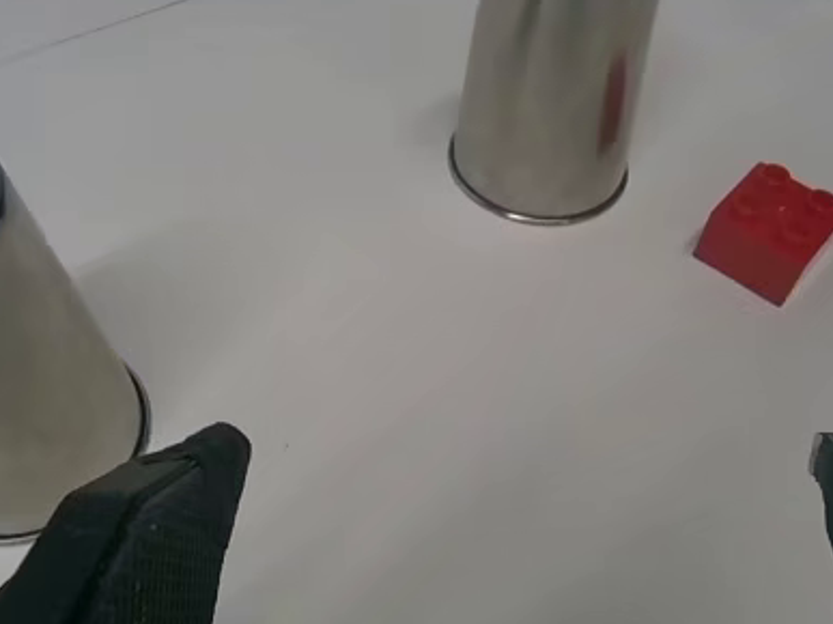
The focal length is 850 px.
Where in the image can you see the block? It may not be in the frame, in which case answer 'can't see it'. Answer: (773,227)
